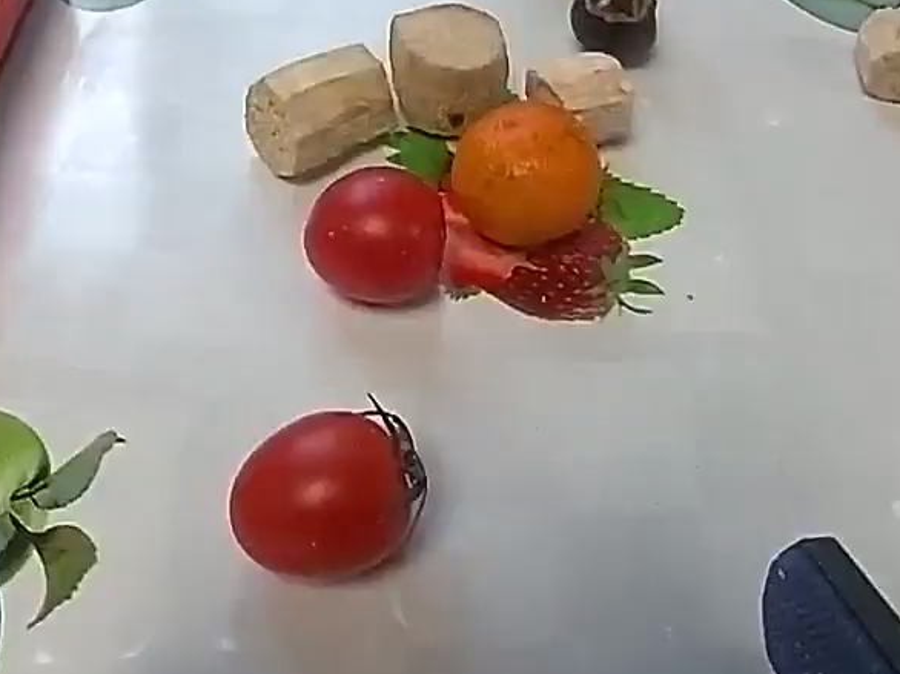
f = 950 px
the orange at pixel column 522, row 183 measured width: 3.6 cm
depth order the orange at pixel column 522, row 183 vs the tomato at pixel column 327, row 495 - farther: the orange
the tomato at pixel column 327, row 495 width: 3.7 cm
